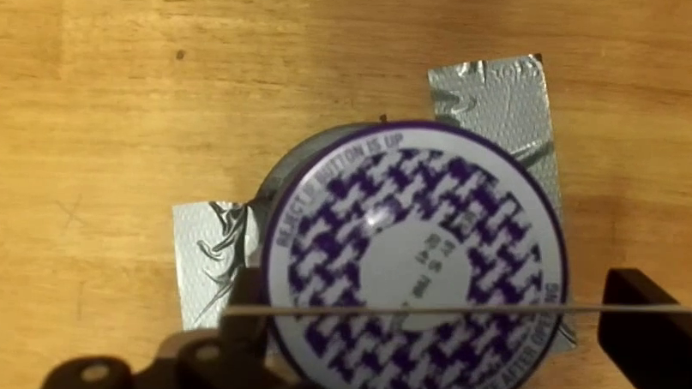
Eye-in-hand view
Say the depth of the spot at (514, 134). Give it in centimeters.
Looks like 26.6 cm.
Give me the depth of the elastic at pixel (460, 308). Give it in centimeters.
Depth: 14.6 cm.
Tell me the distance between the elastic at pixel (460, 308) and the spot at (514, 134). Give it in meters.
Close to 0.138 m.
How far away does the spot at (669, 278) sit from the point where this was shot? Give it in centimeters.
Looks like 26.5 cm.
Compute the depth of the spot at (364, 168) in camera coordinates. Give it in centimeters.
I'd estimate 14.5 cm.
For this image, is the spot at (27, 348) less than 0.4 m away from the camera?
yes
